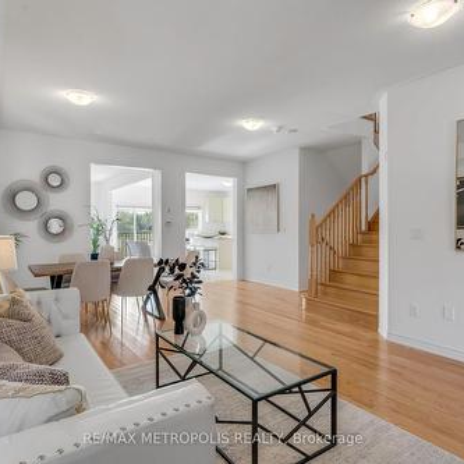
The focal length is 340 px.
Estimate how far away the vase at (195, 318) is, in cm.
231.4
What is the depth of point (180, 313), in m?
2.375
